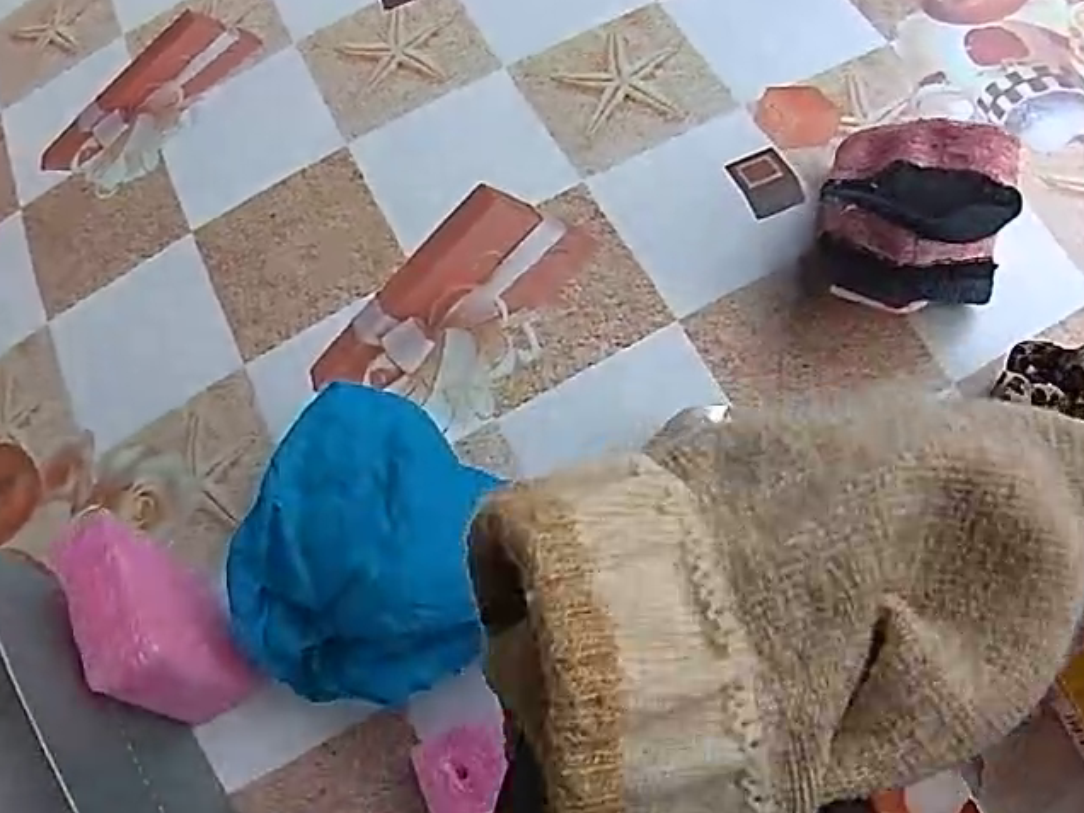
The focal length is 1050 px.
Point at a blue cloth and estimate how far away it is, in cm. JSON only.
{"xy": [348, 553], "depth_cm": 25.8}
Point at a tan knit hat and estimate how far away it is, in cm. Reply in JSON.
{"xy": [774, 614], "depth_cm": 9.9}
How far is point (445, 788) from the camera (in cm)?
27.4
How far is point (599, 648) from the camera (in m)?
0.094
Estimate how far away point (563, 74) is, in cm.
36.8
